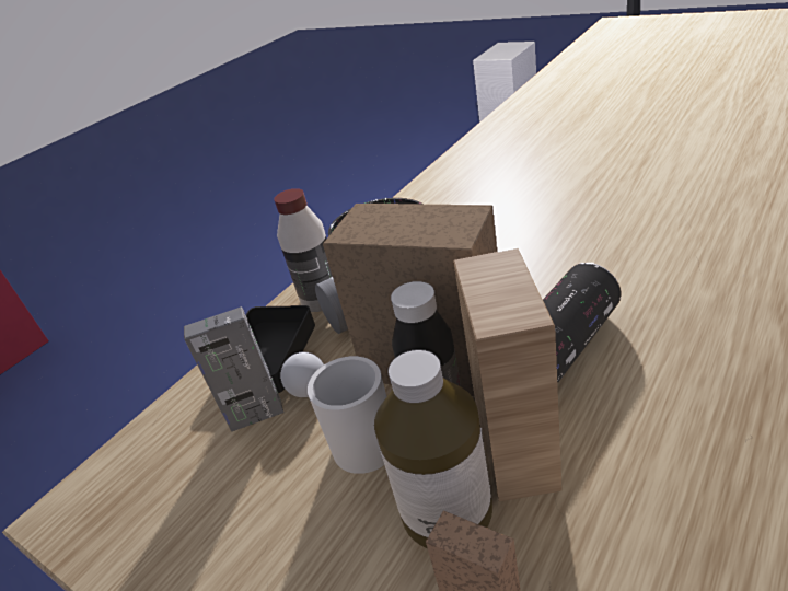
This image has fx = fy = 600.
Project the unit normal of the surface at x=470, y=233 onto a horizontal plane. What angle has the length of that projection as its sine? 0°
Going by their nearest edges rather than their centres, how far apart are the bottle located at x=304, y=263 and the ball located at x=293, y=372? 4.0 in
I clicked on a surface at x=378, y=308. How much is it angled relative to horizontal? 90°
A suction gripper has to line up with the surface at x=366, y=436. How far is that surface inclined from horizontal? 89°
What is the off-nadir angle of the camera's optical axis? 55°
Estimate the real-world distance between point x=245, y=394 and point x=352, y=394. 3.8 in
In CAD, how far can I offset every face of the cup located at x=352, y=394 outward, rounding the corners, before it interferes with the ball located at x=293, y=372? 1.8 in
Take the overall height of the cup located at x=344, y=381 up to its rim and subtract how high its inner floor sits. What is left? 2.6 in
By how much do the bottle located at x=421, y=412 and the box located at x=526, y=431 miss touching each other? 0.2 in
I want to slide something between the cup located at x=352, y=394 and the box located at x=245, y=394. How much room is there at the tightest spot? 2.4 in
